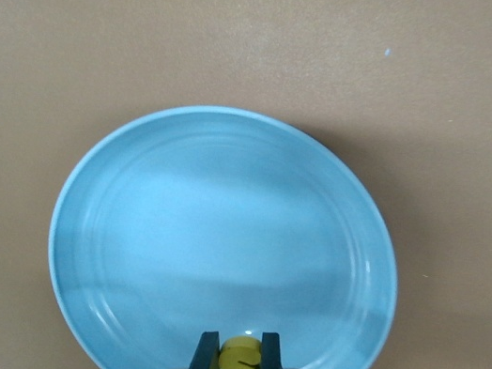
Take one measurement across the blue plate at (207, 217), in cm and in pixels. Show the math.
Physical span ≈ 18.9 cm
Opposite edges: (49, 249), (391, 248)
Apparent span = √((391 − 49)² + (249 − 248)²) = 342 px
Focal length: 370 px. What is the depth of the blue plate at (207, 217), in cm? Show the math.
Depth = focal length × physical span / apparent span = 370 × 18.9 / 342 = 20.4 cm
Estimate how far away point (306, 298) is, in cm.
22.0
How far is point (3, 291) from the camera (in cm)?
25.1
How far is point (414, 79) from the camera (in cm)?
18.5
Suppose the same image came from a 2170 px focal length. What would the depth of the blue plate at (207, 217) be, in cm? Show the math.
Depth = focal length × physical span / apparent span = 2170 × 18.9 / 342 = 119.9 cm
